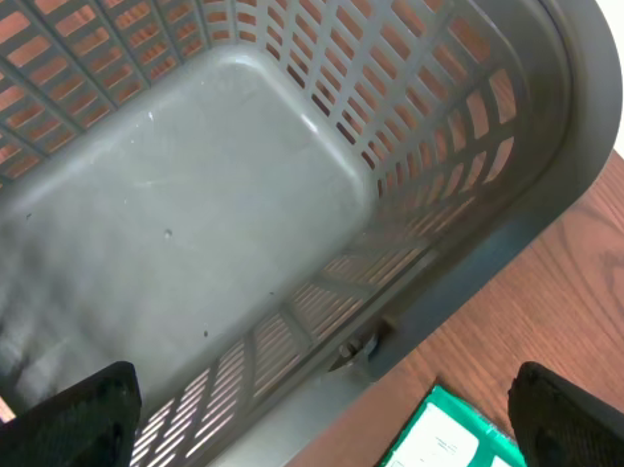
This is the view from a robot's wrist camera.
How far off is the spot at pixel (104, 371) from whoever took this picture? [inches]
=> 3.4 inches, roughly.
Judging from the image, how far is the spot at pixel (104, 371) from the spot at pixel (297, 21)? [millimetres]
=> 352 millimetres or so.
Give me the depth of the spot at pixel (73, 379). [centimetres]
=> It's roughly 38.3 centimetres from the lens.
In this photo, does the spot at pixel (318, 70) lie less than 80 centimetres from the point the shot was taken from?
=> Yep
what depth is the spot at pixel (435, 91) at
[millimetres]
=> It's roughly 303 millimetres from the lens.
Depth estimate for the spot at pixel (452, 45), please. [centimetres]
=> The depth is 26.7 centimetres.
